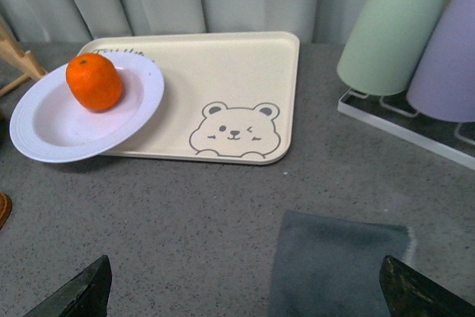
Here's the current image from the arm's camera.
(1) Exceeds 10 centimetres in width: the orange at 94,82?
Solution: No
